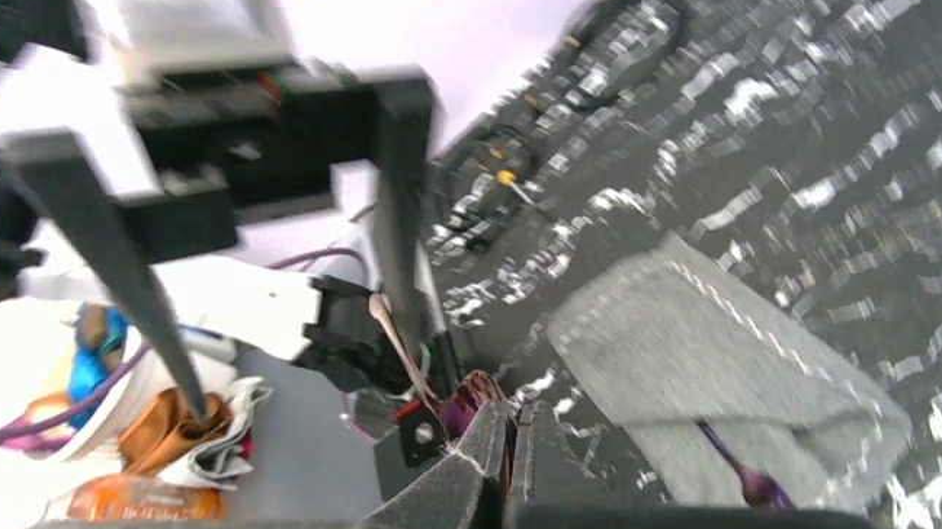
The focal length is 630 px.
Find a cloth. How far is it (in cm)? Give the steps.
Location: (682, 350)
Edge pixels: (578, 292), (864, 506)
Size in the image = sqrt((864 - 578)**2 + (506 - 292)**2) = 357 px
True size ~ 25.2 cm
Distance from the camera = focal length * true size / size in the image = 630 * 25.2 / 357 = 44.5 cm
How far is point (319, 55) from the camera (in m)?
0.664
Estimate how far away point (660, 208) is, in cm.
54.8
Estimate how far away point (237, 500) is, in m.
0.781
